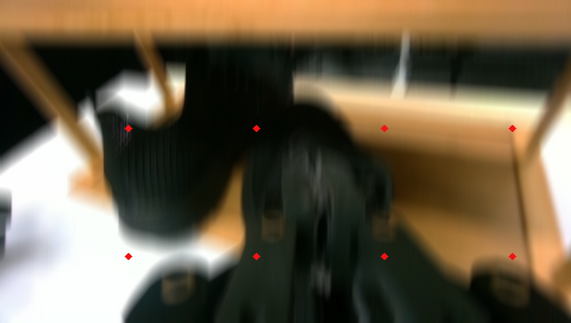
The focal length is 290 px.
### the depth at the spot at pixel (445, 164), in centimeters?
Maybe 27.8 cm.

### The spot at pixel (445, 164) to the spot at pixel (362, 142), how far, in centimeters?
Around 8.2 cm.

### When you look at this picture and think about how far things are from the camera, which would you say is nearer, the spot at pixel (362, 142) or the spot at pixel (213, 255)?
It looks like the spot at pixel (213, 255) is nearer.

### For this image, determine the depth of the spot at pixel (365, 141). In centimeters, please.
31.9 cm from the camera.

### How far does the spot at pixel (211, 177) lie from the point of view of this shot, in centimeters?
Depth: 27.0 cm.

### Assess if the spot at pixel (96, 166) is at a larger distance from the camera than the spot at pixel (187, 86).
yes

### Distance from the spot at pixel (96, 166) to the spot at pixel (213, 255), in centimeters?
They're about 21.2 cm apart.

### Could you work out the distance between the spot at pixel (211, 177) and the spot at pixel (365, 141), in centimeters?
About 16.6 cm apart.

